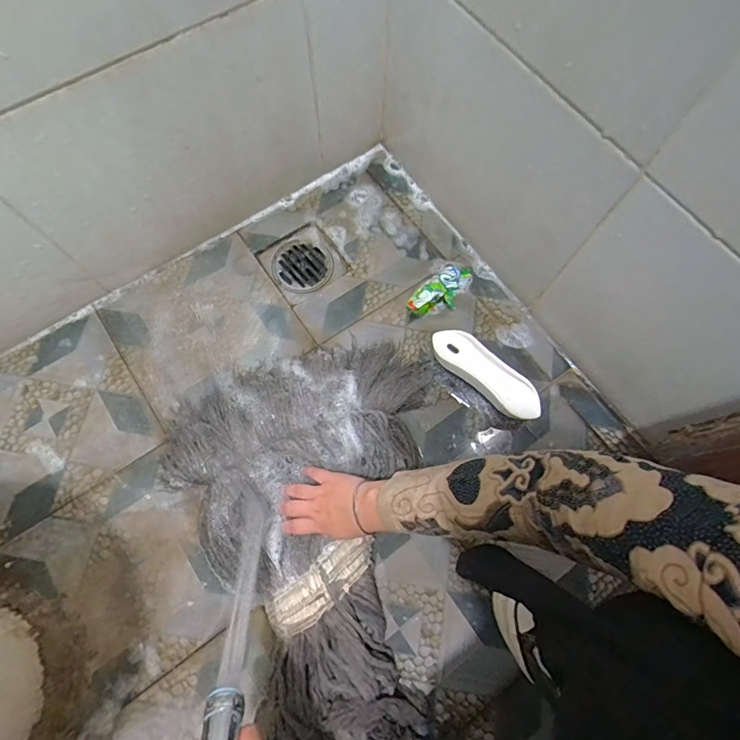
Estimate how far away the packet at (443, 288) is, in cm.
66.9
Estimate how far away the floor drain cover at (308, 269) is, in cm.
72.4
